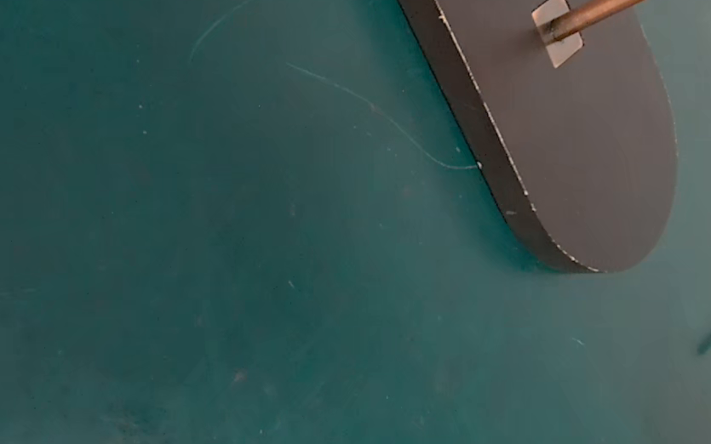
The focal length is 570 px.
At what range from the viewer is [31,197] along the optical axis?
6.27 inches

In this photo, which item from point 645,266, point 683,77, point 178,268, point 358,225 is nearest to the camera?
point 178,268

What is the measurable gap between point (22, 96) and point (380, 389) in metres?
0.149

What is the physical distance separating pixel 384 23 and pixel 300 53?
4.3 cm

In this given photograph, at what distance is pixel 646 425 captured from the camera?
0.977ft

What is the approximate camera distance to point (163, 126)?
182 mm

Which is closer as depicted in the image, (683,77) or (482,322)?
(482,322)

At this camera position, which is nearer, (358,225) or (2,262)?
(2,262)

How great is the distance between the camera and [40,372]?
6.11 inches

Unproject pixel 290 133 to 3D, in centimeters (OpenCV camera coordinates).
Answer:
(-2.4, -2.9, 20.6)

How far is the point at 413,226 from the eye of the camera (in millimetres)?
231

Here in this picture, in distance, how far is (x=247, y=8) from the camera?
0.203 m

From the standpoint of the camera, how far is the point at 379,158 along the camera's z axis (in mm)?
226

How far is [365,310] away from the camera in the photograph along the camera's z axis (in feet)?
0.704

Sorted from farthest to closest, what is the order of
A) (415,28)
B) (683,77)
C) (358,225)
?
(683,77), (415,28), (358,225)

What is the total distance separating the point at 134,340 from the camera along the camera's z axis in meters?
0.170

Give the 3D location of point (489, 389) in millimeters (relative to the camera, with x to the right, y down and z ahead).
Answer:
(56, 67, 243)

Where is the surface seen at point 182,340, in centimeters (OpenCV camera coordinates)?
(-5.5, 3.5, 17.7)

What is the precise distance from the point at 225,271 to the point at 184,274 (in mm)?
14

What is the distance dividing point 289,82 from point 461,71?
0.070m

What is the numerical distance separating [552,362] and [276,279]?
0.469 feet

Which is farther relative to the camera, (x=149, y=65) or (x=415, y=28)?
(x=415, y=28)

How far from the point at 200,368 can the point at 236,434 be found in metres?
0.024
